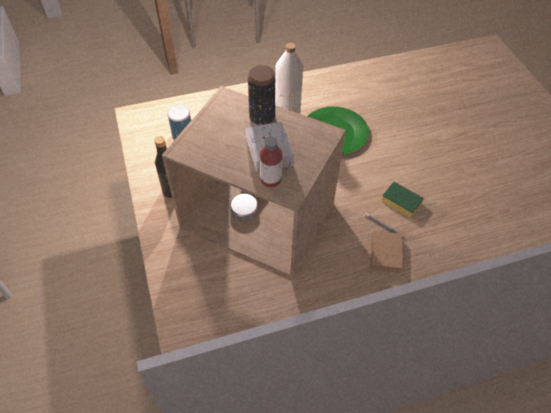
real distance the can located at column 178, row 120 to the sponge located at column 402, row 199: 0.76 metres
the sponge located at column 402, row 199 or the bottle located at column 270, row 163 farther away: the sponge
pixel column 103, row 114 observed depth: 2.80 metres
depth reading for pixel column 290, row 242: 1.58 metres
measured distance pixel column 290, row 242 to the bottle located at column 270, row 163: 0.41 metres
depth of pixel column 293, row 141: 1.39 metres
depth separation pixel column 266, row 332 to pixel column 224, row 224: 0.60 metres
